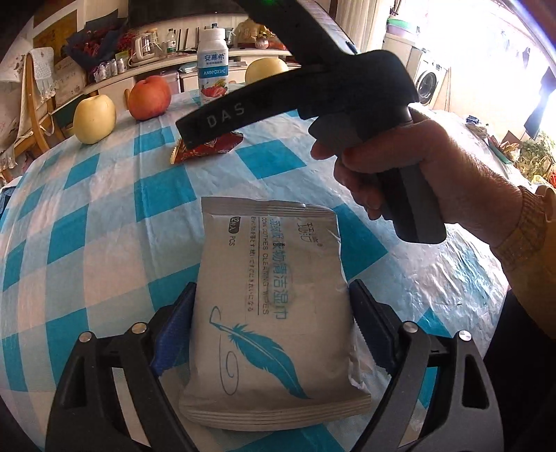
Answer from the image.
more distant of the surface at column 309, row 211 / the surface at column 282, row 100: surface at column 309, row 211
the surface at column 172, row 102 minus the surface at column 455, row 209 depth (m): 0.22
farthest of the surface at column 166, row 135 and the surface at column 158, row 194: surface at column 166, row 135
